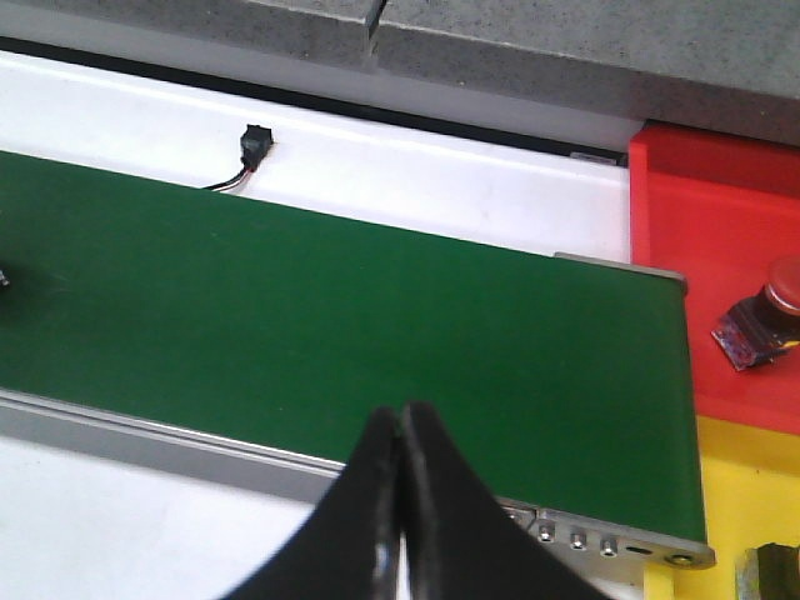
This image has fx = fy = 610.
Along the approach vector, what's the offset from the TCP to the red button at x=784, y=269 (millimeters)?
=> 245 millimeters
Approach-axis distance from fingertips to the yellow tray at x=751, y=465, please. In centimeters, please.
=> 21 centimeters
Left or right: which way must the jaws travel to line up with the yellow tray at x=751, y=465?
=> right
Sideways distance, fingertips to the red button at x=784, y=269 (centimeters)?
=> right 22 centimeters
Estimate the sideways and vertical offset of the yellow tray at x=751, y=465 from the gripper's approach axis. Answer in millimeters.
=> right 204 millimeters / down 156 millimeters
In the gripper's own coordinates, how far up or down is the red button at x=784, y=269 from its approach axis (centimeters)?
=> down 5 centimeters
